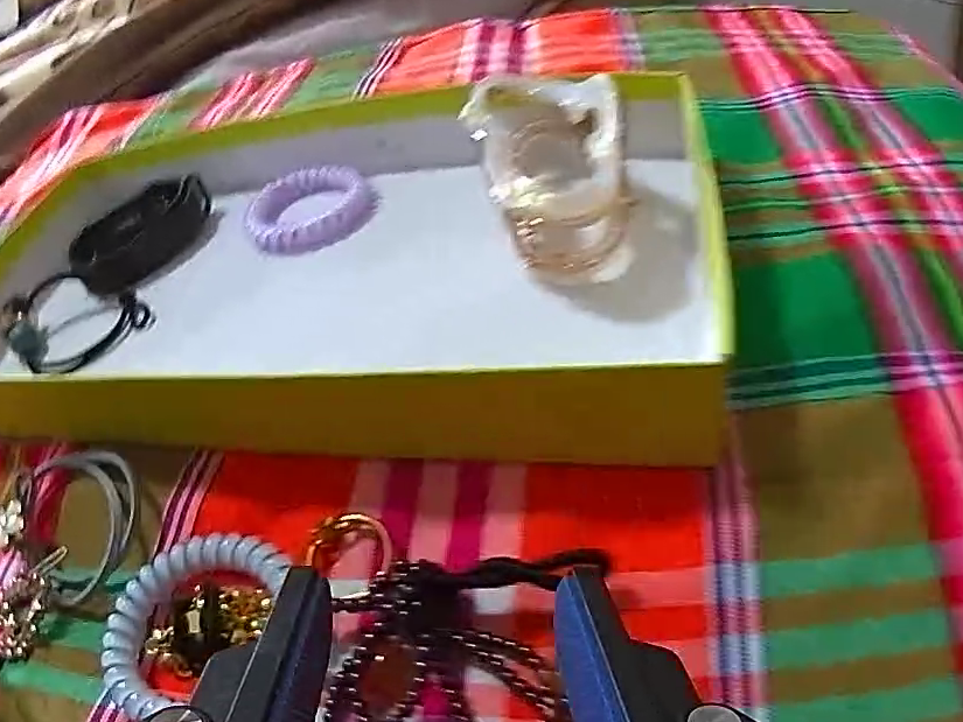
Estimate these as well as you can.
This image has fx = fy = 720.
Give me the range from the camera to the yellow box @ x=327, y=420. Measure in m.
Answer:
0.167 metres
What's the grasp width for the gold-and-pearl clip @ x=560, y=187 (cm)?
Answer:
3.9 centimetres
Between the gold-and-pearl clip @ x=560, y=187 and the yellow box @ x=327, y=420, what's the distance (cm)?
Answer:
8.9 centimetres
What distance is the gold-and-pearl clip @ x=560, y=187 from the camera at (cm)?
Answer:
18.8 centimetres
